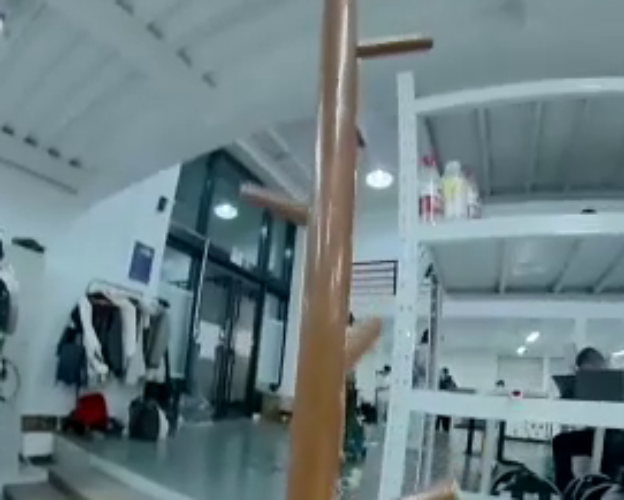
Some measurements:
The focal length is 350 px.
Input: Range to the pole at (335, 208) in cm? Leave out the unit.
Output: 23.4
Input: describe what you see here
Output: a tilted view of a large indoor space with a brown pole with pegs up close, shelving on the right, clothes on a rack to the left and tall glass doors in the back.
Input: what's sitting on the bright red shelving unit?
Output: the shelving is white; it holds a few bottles
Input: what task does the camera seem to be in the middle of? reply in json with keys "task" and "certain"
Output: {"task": "possibly hanging something on or taking something off a pegged stand", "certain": false}
